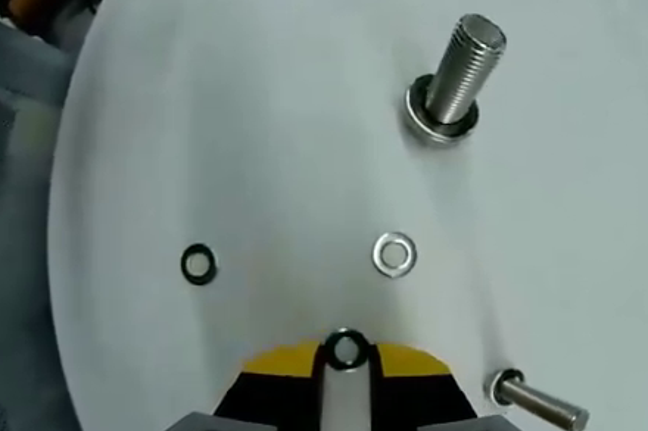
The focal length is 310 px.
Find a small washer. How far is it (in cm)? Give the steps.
Pixel: (391, 269)
Endpoints: (394, 233), (394, 277)
Size in pixels = 277 - 233 = 44 px
Actual size ~ 1.9 cm
Depth = focal length * actual size / size in pixels = 310 * 1.9 / 44 = 13.4 cm
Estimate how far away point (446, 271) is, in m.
0.129
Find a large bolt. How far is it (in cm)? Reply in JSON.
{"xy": [441, 100], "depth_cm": 11.8}
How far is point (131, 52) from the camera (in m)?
0.168
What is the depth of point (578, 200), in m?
0.135
